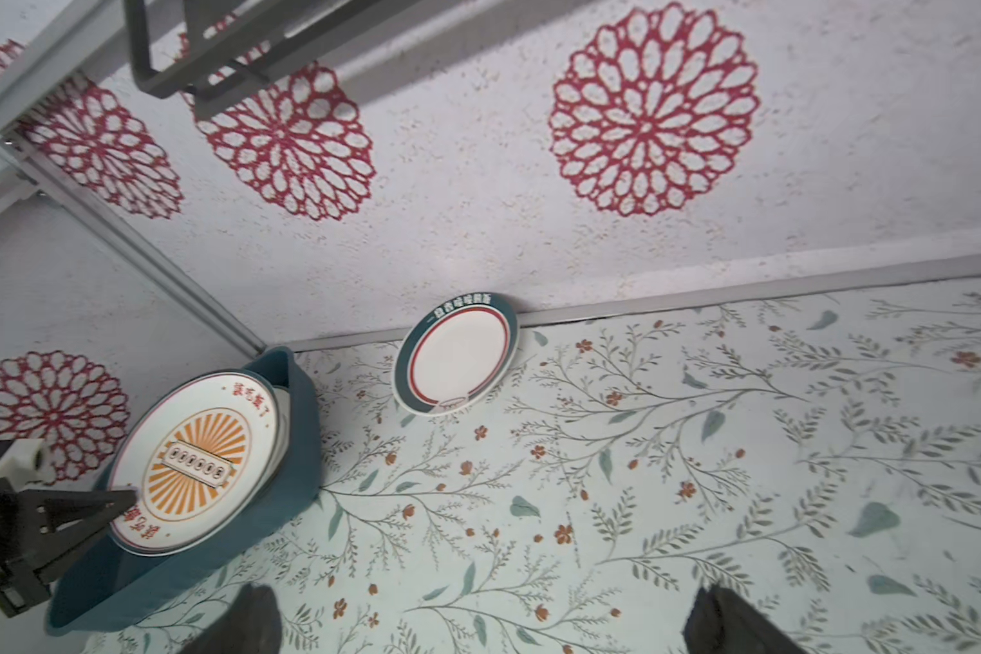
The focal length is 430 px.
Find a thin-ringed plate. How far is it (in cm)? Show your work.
Location: (457, 349)
Edges: (401, 405), (509, 303)
Size in the image = sqrt((509 - 401)^2 + (405 - 303)^2) = 149 px
Physical size: about 18.0 cm
Distance = focal length * physical size / size in the image = 430 * 18.0 / 149 = 51.9 cm
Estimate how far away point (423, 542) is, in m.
0.43
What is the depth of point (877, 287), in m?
0.38
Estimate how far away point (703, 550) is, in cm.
32.4
